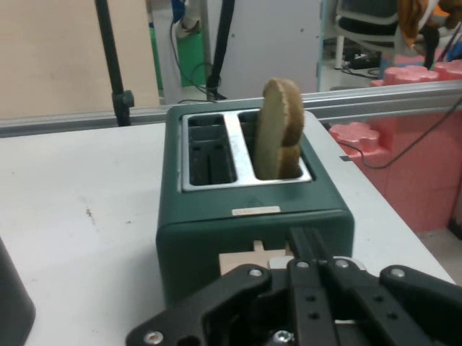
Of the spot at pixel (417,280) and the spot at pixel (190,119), the spot at pixel (190,119) is lower.
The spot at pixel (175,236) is 15.0cm above the table.
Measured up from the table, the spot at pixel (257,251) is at 14.0cm.
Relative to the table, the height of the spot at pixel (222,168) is 10.1cm.
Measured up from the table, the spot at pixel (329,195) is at 15.6cm.
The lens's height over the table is 31.3cm.
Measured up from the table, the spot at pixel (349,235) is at 13.9cm.
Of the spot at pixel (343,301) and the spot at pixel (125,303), the spot at pixel (343,301) is higher.
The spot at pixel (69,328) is 0.0cm above the table.
